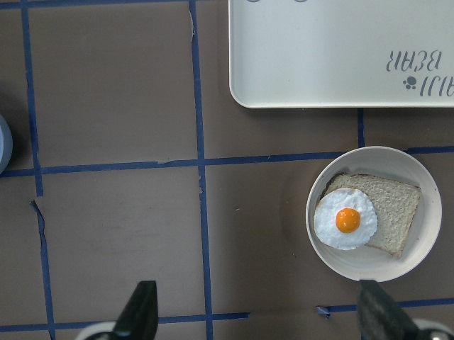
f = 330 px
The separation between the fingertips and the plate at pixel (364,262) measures 39.5cm.
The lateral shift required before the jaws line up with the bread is 23.0cm to the right.
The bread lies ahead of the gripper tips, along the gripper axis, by 31.9cm.
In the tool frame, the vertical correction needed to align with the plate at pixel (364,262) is 11.6cm down.
